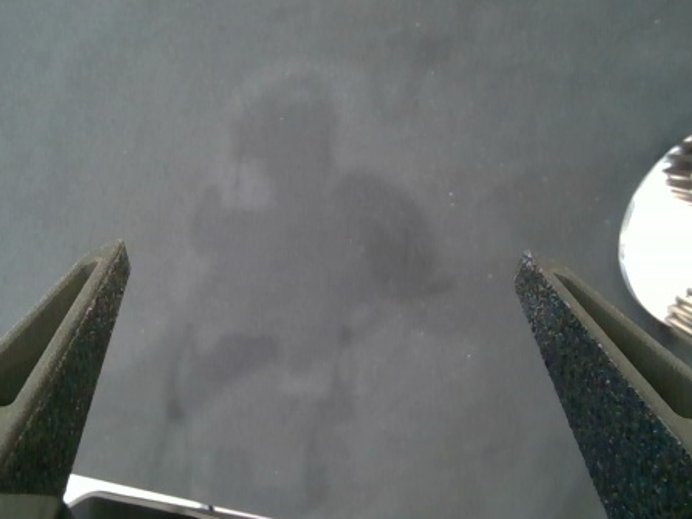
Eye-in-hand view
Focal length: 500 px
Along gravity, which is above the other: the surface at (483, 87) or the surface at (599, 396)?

The surface at (599, 396).

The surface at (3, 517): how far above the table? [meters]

0.267 meters.

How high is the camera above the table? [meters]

0.313 meters.

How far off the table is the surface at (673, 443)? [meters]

0.249 meters.

